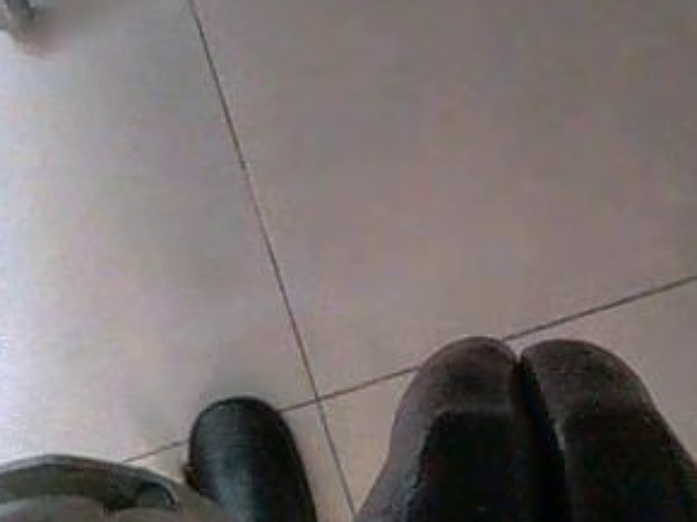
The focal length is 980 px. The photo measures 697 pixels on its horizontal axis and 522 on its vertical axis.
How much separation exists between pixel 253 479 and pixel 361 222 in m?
0.185

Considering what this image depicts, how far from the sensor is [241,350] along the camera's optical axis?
0.665m

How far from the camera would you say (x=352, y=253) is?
66.5 centimetres

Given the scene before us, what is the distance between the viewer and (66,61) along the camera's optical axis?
689 millimetres

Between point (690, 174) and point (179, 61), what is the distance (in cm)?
36.1

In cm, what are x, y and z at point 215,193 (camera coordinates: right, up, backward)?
(-9.0, 4.5, -67.4)

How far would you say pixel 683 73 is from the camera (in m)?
0.666

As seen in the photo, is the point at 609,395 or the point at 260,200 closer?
the point at 609,395

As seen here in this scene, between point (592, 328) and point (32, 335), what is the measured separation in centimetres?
38.1

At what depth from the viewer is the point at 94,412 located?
0.668 metres

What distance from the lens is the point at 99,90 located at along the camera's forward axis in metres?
0.686

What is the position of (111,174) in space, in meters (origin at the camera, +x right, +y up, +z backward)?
(-0.160, 0.058, -0.681)

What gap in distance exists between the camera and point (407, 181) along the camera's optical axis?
667 mm

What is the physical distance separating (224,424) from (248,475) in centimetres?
3.8

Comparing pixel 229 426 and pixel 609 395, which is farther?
pixel 229 426

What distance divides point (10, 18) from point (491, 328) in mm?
386

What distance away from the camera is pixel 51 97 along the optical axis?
27.09 inches

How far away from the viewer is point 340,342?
661 millimetres

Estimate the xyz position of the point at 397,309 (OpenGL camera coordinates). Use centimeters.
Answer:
(3.4, -3.3, -66.0)

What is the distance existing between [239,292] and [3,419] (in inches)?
7.11
